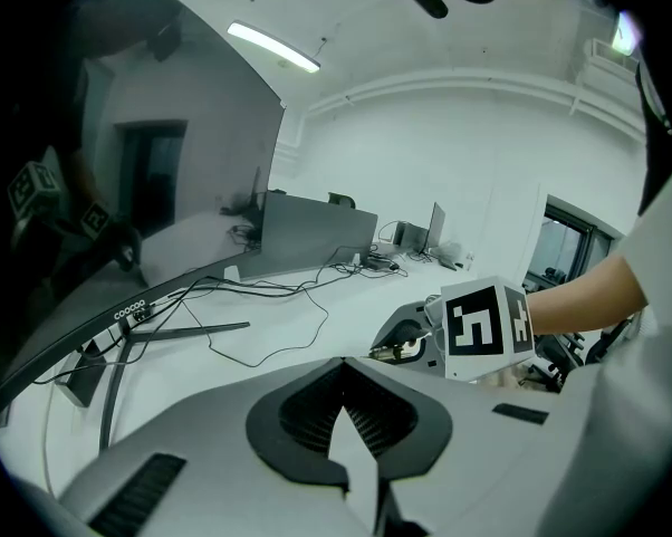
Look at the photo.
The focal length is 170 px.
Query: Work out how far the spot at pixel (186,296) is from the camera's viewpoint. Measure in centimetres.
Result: 33.0
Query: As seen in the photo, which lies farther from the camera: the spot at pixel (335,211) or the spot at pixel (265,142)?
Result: spot at pixel (335,211)
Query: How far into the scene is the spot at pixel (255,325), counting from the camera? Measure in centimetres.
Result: 30.6
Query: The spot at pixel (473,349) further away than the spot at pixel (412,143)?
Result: no
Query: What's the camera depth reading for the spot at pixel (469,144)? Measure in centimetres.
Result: 135.9
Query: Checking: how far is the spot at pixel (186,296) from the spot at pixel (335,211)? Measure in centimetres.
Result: 53.9
